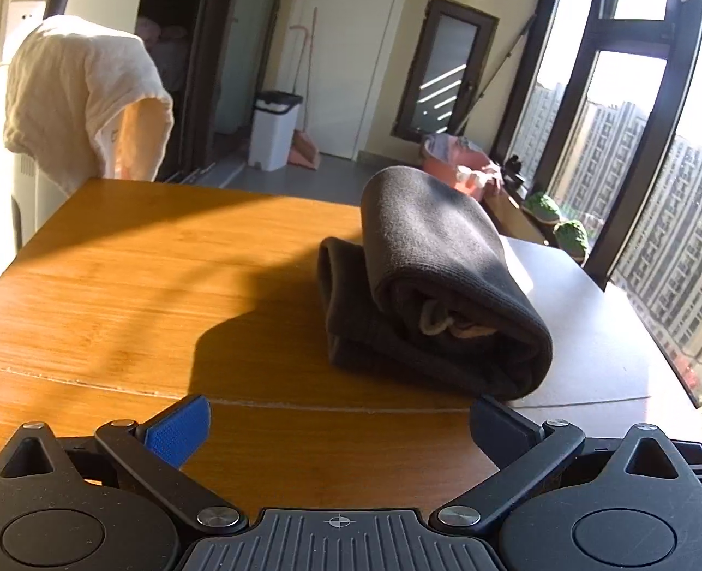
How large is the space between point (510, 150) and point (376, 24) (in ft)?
3.53

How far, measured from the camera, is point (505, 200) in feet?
6.29

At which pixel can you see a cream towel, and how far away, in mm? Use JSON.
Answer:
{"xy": [81, 97], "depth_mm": 292}

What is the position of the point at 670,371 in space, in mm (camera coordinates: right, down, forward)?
(333, 85, 324)

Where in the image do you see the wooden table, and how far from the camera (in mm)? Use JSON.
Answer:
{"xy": [130, 278], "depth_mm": 244}

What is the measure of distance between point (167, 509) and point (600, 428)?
27.5 cm

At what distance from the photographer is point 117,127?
366mm

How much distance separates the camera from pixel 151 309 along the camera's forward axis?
226 millimetres

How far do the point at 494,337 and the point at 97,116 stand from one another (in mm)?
366

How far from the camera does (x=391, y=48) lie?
6.775ft

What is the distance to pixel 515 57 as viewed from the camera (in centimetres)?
205.3

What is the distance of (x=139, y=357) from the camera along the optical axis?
19.3cm

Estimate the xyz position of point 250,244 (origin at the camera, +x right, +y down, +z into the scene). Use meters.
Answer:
(-0.078, -0.032, 0.315)

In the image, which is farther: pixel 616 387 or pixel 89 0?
pixel 89 0

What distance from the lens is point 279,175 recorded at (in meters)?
1.95

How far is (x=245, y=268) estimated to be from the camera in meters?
0.28

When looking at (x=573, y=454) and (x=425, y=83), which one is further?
(x=425, y=83)

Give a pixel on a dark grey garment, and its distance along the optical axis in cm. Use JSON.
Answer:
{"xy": [441, 289], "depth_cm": 19.3}

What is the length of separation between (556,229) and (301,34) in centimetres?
167.1
